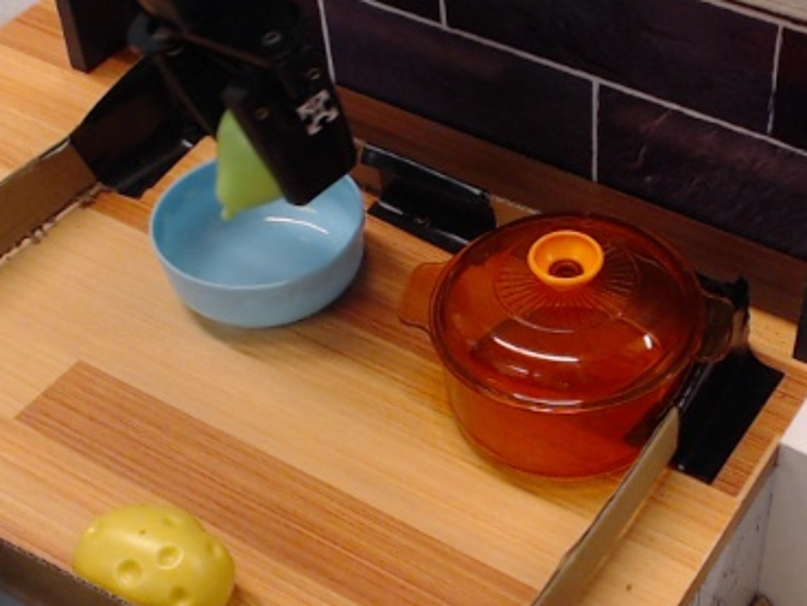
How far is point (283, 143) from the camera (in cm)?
39.8
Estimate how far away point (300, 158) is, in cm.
41.6
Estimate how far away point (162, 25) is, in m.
0.396
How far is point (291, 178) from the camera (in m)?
0.409
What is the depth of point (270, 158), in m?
0.400
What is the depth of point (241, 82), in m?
0.403
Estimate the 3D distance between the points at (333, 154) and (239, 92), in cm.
4.3
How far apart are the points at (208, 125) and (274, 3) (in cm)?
7.5
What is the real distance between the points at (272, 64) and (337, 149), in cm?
5.9
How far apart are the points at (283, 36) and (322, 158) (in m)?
0.055
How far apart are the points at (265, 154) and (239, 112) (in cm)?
1.6
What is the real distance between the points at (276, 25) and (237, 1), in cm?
2.1
